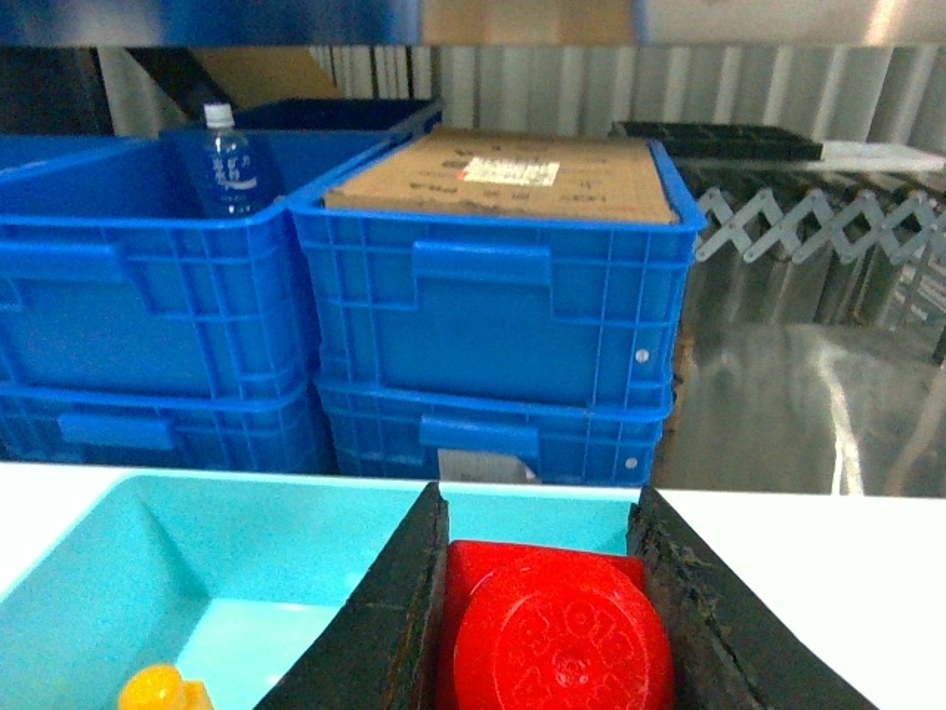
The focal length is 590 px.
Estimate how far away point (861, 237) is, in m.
1.202
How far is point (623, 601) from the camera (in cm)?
7.4
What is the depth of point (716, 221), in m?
1.189
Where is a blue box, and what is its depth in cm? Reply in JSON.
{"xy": [553, 311], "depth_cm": 46.4}
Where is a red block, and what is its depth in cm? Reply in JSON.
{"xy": [550, 629], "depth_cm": 7.0}
